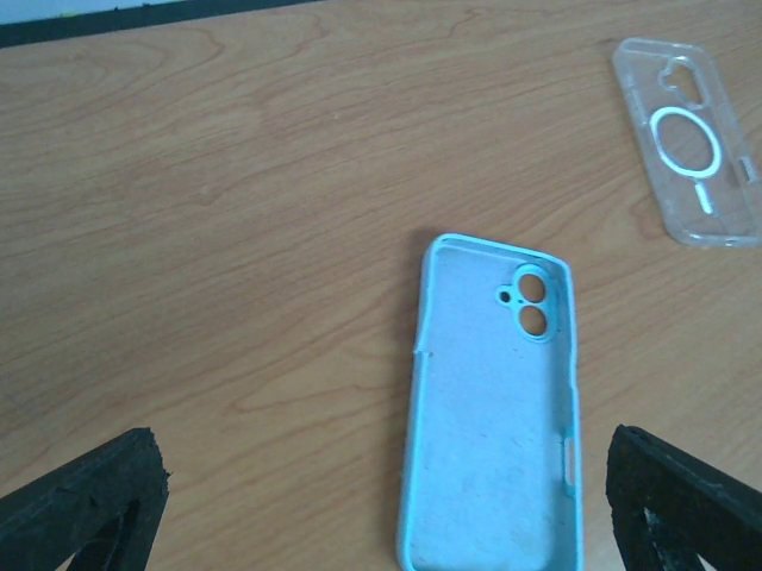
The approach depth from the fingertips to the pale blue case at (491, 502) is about 6.7 centimeters.
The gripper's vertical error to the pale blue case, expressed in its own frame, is 9.2 centimeters down.
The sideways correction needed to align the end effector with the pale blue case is 4.6 centimeters to the right.
